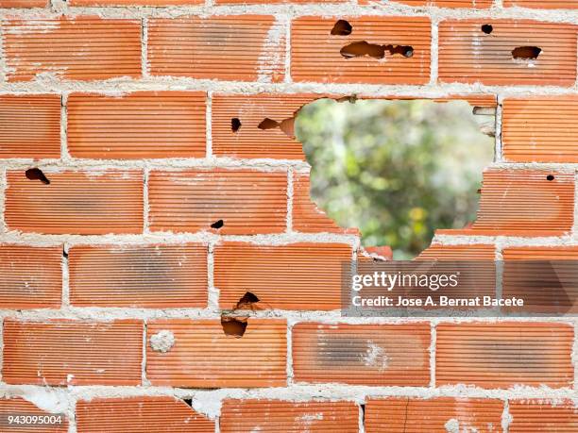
Between the orange brick at pixel [219, 355] and the small hole in brick at pixel [374, 50], the bigger item is the orange brick.
The orange brick at pixel [219, 355] sits 1.4m from the camera.
distance from the orange brick at pixel [219, 355] to the small hole in brick at pixel [374, 50] is roughly 0.6m
